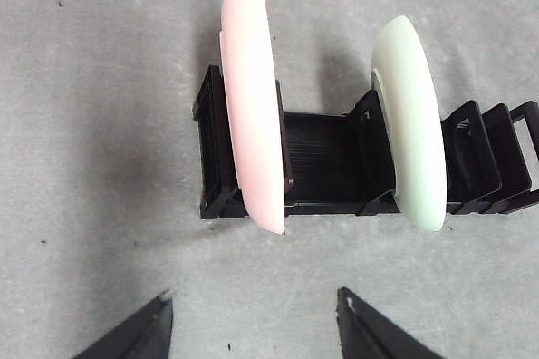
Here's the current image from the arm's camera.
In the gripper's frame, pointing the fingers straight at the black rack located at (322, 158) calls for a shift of 73 millimeters to the right and 41 millimeters down.
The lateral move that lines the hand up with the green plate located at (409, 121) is 114 millimeters to the right.
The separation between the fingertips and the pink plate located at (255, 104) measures 157 millimeters.
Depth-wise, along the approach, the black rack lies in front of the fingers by 338 millimeters.
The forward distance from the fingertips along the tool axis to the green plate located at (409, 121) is 207 millimeters.
